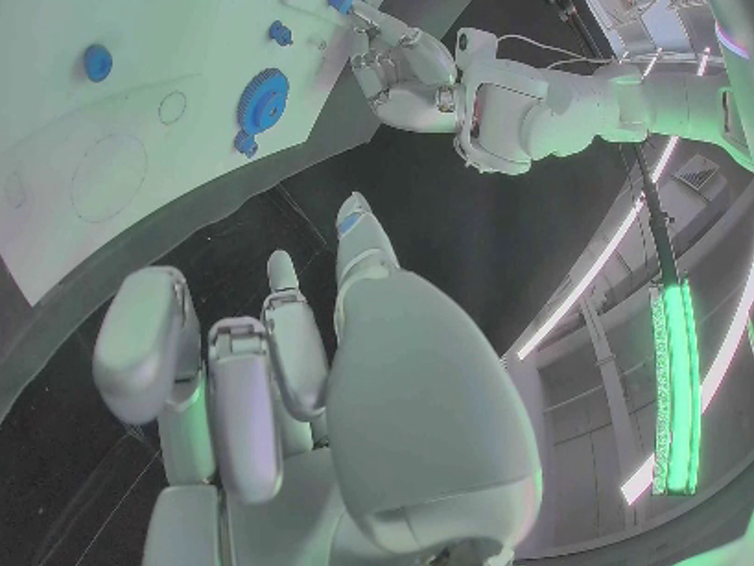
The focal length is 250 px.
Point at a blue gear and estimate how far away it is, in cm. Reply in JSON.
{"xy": [262, 104], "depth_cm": 20.2}
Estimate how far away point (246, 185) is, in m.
0.323
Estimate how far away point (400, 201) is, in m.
0.990
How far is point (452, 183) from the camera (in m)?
0.932
